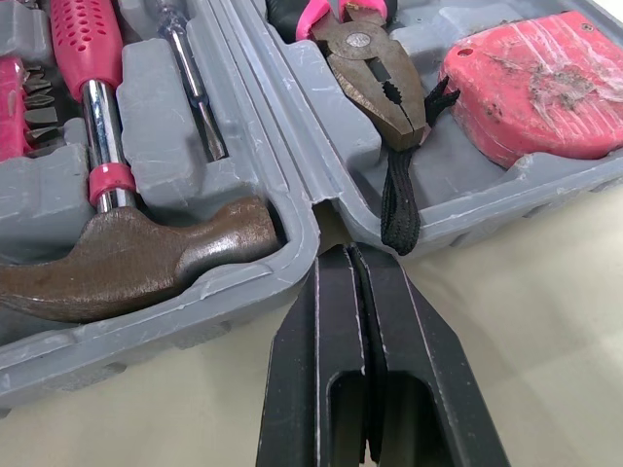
nearest pick (the spot at pixel (207, 201), the spot at pixel (384, 449)): The spot at pixel (384, 449)
the spot at pixel (475, 216) distance from lens: 93 millimeters
camera range to the spot at pixel (419, 49): 135 millimeters
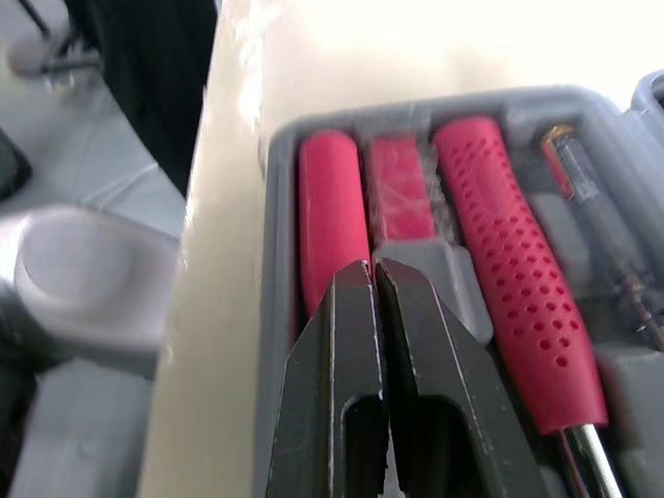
nearest pick (the spot at pixel (164, 420), the spot at pixel (359, 146)): The spot at pixel (164, 420)
the spot at pixel (385, 417) distance from lens: 58 millimeters
camera range to the spot at pixel (43, 322): 222 millimeters
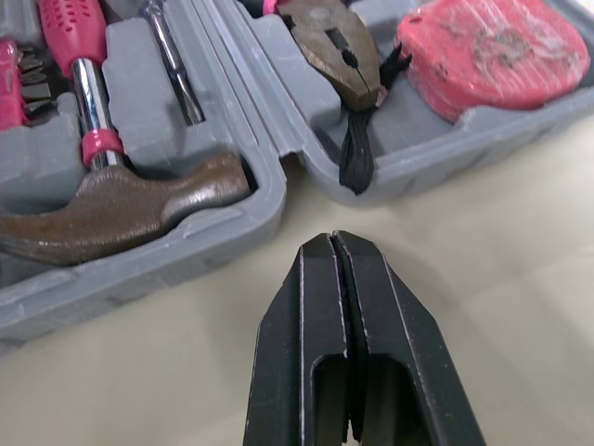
the spot at pixel (411, 92) distance from lens: 134 millimeters
camera range to the spot at pixel (516, 46): 121 millimeters
